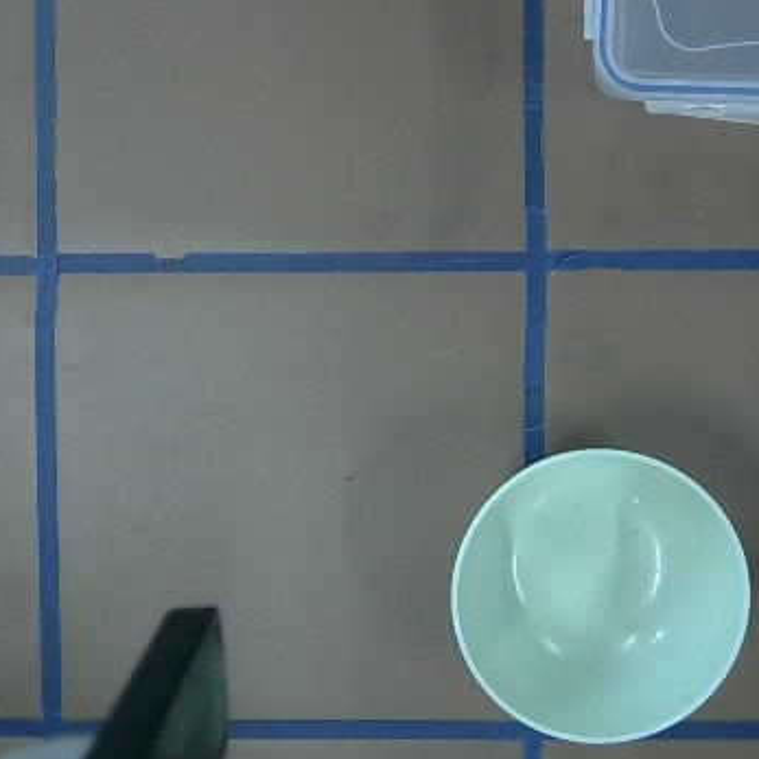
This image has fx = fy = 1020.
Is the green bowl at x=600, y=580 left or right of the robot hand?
right
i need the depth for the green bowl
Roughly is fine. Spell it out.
fifty centimetres
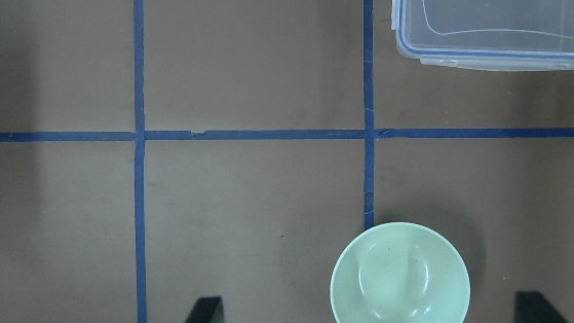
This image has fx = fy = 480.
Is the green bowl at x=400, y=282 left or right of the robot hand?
right
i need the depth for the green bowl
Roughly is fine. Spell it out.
fifty centimetres
